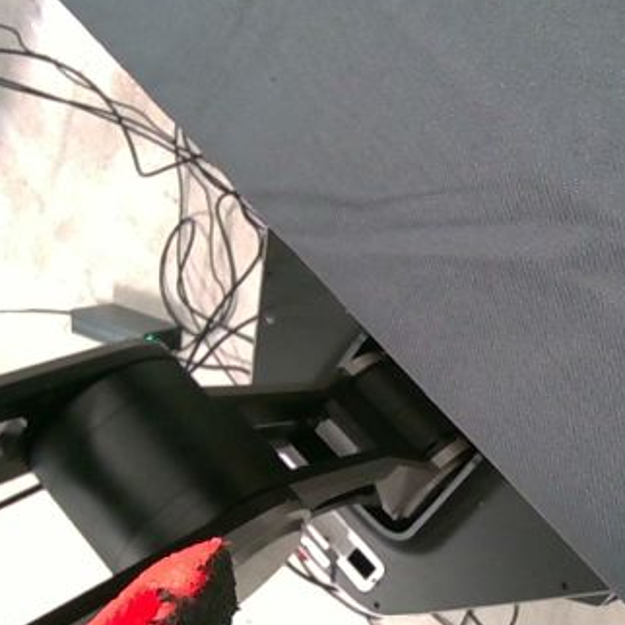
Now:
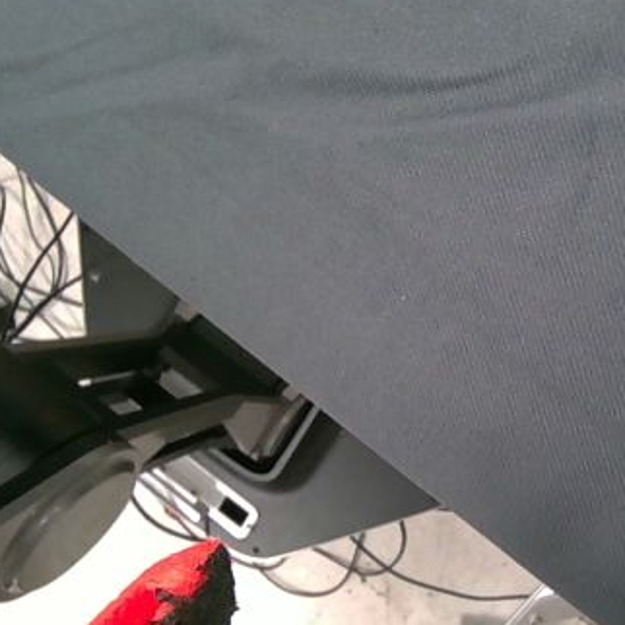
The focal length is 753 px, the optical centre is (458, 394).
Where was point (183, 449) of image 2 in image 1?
[335, 504]
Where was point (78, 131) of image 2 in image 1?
[403, 271]
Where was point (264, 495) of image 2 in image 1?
[395, 554]
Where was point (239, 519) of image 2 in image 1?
[366, 572]
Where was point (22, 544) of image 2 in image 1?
hidden
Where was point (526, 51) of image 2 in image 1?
out of view
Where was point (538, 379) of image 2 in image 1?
out of view
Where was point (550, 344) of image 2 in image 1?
out of view
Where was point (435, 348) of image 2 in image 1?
out of view
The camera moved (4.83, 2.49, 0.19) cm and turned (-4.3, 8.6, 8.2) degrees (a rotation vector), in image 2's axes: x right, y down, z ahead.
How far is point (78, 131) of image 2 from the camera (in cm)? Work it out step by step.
In image 1: (403, 271)
Lens distortion: small
Without the rotation = (403, 271) rotated by (4.3, -8.6, -8.2) degrees = (264, 226)
Disparity in x = 264 − 78 = 186 px
Pixels from centre = 264 − 458 = -194 px
Depth = (focal length × move right − pixels from centre × move ahead) / disparity = (753 × 4.83 − (-194) × 0.19) / 186 = (3636.99 − (-36.86)) / 186 = 3673.85 / 186 = 19.8 cm
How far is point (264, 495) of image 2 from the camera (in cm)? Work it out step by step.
In image 1: (395, 554)
Lens distortion: small
Without the rotation = (395, 554) rotated by (4.3, -8.6, -8.2) degrees = (301, 514)
Disparity in x = 301 − 264 = 37 px
Pixels from centre = 301 − 458 = -157 px
Depth = (focal length × move right − pixels from centre × move ahead) / disparity = (753 × 4.83 − (-157) × 0.19) / 37 = (3636.99 − (-29.83)) / 37 = 3666.82 / 37 = 99.1 cm
